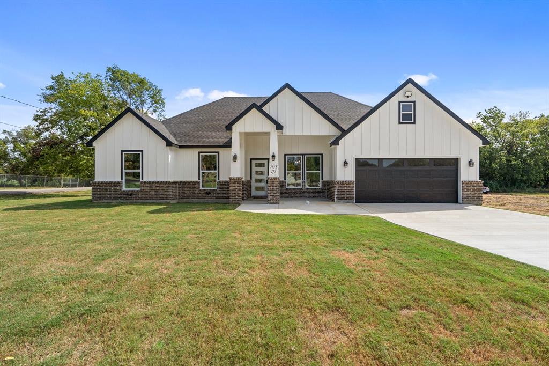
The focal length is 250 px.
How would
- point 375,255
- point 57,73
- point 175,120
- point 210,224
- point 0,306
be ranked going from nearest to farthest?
1. point 0,306
2. point 375,255
3. point 210,224
4. point 175,120
5. point 57,73

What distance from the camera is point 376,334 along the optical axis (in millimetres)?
2473

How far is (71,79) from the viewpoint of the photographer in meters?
22.0

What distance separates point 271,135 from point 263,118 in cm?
93

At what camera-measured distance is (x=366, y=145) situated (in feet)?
43.5

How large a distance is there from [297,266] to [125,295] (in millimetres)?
2457

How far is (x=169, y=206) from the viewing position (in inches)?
474

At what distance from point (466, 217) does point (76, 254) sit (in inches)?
447

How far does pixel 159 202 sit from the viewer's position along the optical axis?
1341 centimetres

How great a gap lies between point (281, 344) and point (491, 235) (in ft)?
21.5

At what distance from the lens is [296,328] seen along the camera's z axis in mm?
2570

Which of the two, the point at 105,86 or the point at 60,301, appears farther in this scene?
the point at 105,86

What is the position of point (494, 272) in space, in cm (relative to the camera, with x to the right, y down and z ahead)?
(333, 136, 385)

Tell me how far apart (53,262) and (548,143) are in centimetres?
4259

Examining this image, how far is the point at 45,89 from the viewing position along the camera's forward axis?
2200 centimetres

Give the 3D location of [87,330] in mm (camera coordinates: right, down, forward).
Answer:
(-1876, 1479, 2545)

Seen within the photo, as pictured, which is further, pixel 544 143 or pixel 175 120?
pixel 544 143

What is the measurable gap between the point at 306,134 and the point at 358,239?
29.9ft

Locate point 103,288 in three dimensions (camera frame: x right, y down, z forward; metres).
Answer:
(-2.29, 1.41, 3.41)

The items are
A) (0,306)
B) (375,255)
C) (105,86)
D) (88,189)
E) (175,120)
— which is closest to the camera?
(0,306)

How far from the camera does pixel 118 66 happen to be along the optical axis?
97.2ft

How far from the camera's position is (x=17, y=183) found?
113ft

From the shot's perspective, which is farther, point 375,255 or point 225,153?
point 225,153
